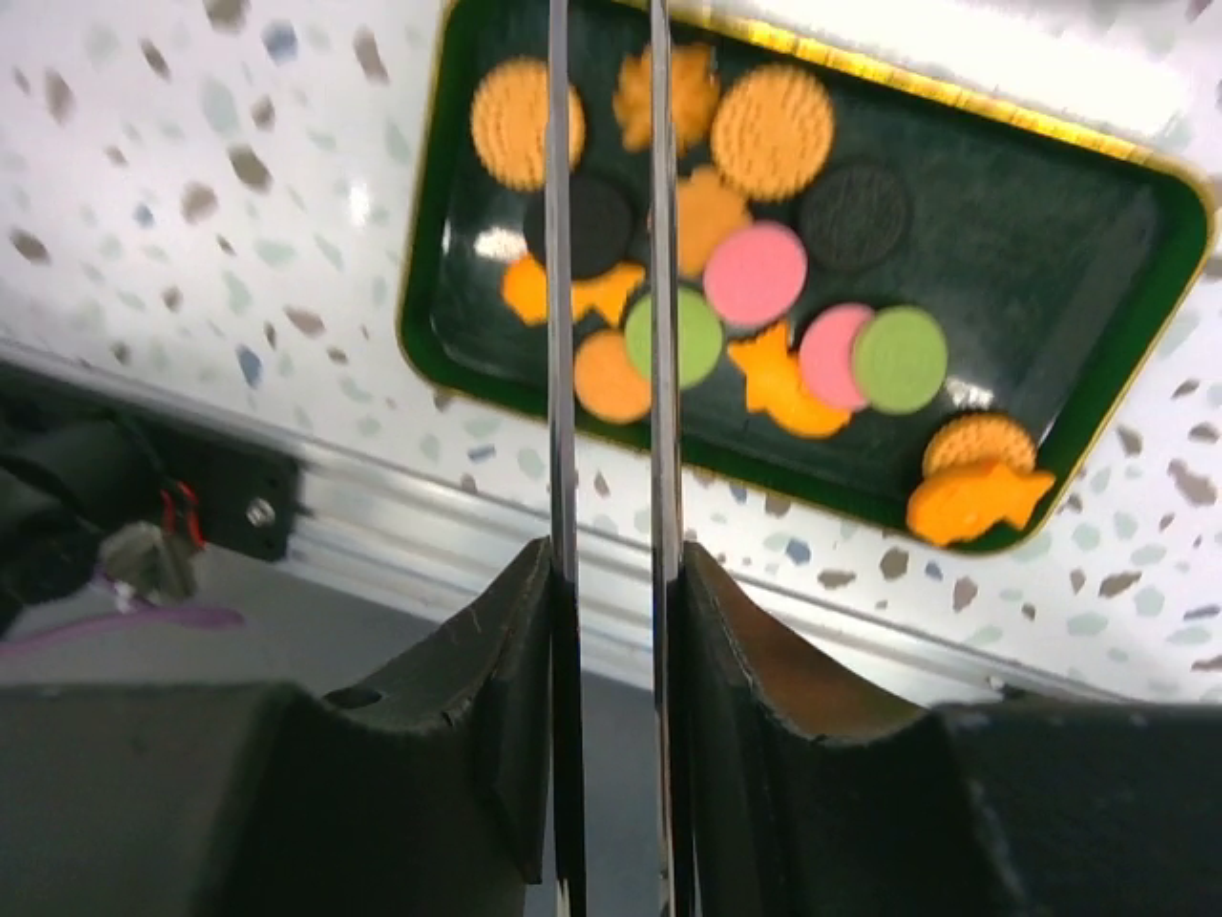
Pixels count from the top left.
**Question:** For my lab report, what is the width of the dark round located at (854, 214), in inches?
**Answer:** 1.7 inches

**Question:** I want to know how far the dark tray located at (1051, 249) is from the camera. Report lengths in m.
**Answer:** 0.314 meters

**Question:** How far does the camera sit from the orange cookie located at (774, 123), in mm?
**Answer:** 296 millimeters

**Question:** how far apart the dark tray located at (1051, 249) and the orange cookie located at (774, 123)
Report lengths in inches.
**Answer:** 5.1 inches

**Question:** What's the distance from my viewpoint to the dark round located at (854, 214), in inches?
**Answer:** 11.9 inches

